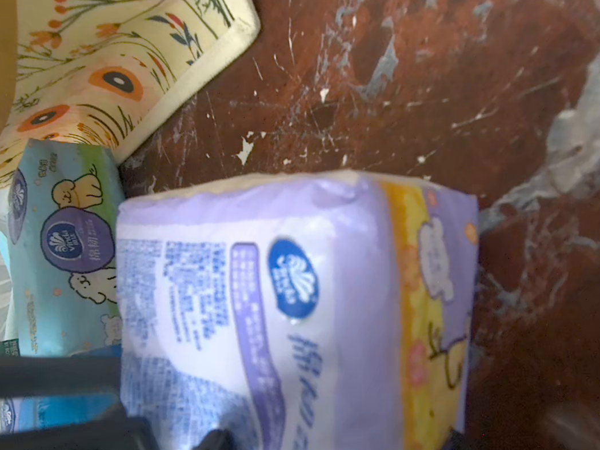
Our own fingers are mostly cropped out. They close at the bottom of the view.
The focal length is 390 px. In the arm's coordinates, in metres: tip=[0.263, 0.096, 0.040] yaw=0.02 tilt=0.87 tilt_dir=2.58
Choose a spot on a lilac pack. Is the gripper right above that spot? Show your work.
Lilac pack: pixel (295, 285)
Going straight down, the gripper lands at: (332, 446)
Offset right in the picture ≈ 0.014 m, after correcting for the viewing angle (in raw pixels, the point is left of the landing spot)
Offset up in the picture ≈ 0.042 m
Picture right, in the arm's axes = (cos(yaw), sin(yaw)) = (cos(0.02), sin(0.02)) = (1.000, 0.020)
Picture up, in the arm's axes = (-sin(yaw), cos(yaw)) = (-0.020, 1.000)
Move = offset right × picture right + offset up × picture up = 0.014 × (1.000, 0.020) + 0.042 × (-0.020, 1.000) = (0.013, 0.042) m
Goal = tip + move = (0.263, 0.096) + (0.013, 0.042) = (0.276, 0.138) m
Distance to move = √(0.013² + 0.042²) = 0.044 m
Lined up (within 0.02 m)? 0.044 ≥ 0.02, so no
